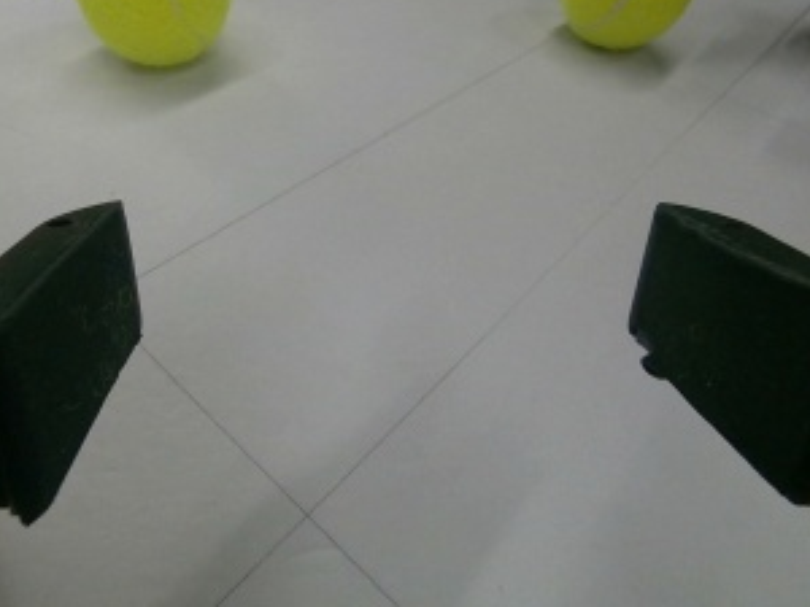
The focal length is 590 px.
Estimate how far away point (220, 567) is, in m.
0.129
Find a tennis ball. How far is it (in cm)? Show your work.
Location: (152, 1)
Opposite edges: (85, 13), (225, 13)
Apparent size = 225 - 85 = 140 px
Actual size ≈ 5.8 cm
Distance from the camera = focal length · actual size / apparent size = 590 · 5.8 / 140 = 24.4 cm
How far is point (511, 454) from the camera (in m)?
0.155
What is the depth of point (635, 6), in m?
0.290
